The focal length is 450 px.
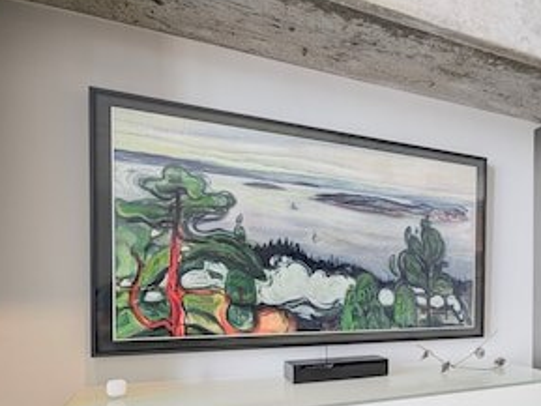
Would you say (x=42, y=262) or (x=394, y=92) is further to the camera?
(x=394, y=92)

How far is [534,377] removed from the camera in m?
1.44

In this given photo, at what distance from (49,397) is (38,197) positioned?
64 centimetres

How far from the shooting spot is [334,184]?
1.84 m

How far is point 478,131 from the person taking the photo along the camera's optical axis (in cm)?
209

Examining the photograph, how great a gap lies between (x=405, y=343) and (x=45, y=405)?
4.26 feet

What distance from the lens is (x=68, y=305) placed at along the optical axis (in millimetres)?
1643

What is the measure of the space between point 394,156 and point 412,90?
33 centimetres

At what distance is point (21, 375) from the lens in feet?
5.19

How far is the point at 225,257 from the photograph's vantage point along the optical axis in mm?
1710

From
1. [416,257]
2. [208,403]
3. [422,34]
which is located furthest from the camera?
[416,257]

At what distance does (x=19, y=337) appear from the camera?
1.60 meters

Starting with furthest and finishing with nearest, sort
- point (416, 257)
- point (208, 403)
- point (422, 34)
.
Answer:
point (416, 257)
point (422, 34)
point (208, 403)

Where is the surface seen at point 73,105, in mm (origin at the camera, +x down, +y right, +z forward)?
(-282, -587, 1768)

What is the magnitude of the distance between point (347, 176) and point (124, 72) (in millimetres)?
838

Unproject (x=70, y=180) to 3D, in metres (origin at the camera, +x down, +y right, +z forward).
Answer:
(-0.04, -0.60, 1.72)

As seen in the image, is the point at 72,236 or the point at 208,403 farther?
the point at 72,236

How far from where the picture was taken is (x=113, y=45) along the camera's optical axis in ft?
6.00

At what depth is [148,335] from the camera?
1619mm

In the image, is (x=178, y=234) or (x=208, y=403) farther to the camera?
(x=178, y=234)

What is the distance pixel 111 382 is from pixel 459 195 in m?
1.56

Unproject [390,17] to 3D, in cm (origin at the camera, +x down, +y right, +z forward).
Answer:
(-57, 40, 149)

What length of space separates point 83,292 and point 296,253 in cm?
71
